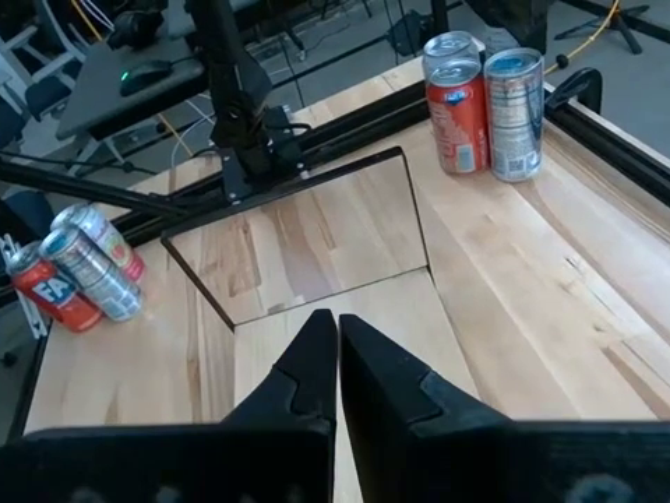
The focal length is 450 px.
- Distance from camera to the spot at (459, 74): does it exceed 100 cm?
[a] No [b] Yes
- a
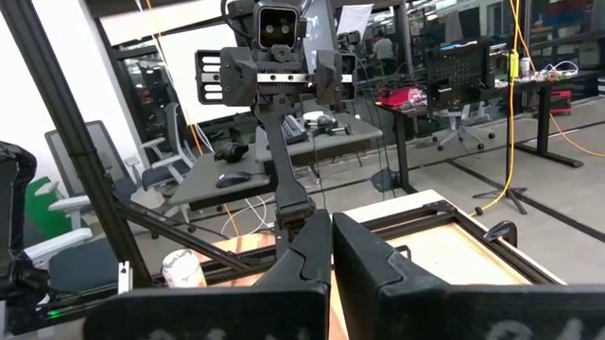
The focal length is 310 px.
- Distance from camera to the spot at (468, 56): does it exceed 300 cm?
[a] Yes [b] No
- b
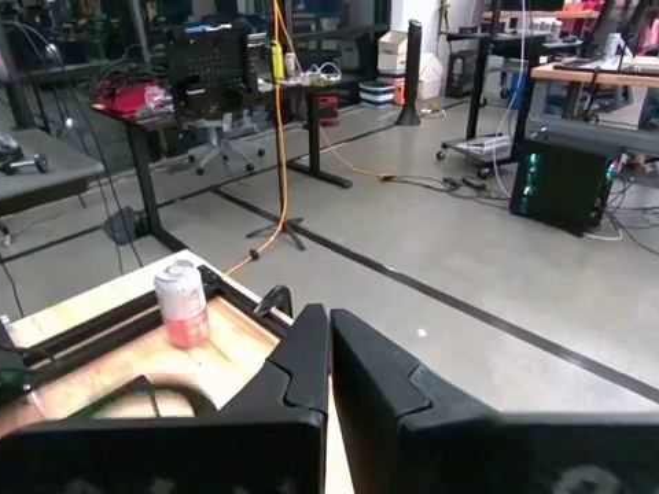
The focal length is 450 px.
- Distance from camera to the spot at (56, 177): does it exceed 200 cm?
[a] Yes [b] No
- b
